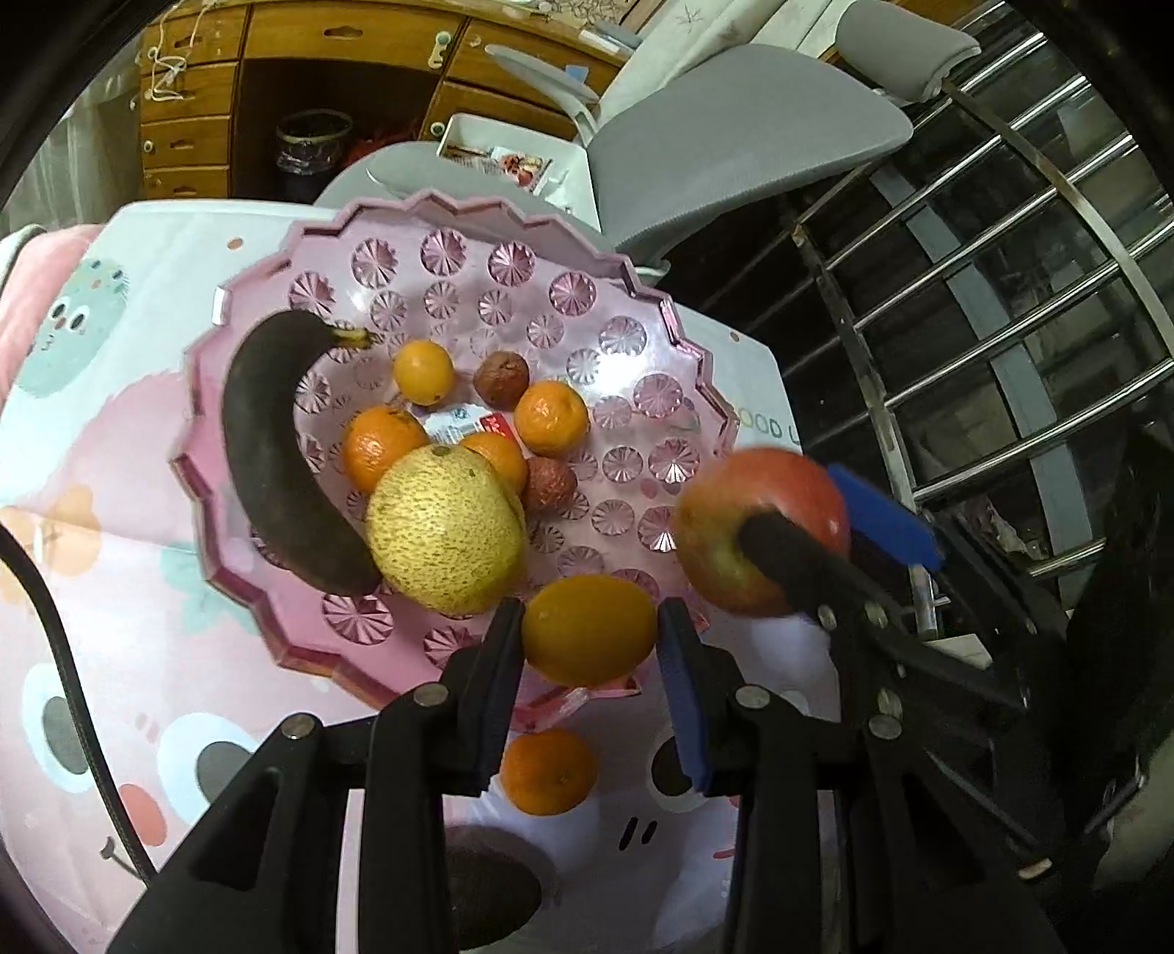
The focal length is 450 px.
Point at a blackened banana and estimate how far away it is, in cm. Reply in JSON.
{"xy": [274, 462], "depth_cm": 12.7}
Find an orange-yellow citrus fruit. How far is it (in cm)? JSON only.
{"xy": [590, 628], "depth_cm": 10.7}
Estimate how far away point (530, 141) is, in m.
0.606
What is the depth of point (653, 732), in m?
0.240
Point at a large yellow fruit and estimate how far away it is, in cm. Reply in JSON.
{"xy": [445, 529], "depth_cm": 14.0}
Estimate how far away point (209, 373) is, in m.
0.128
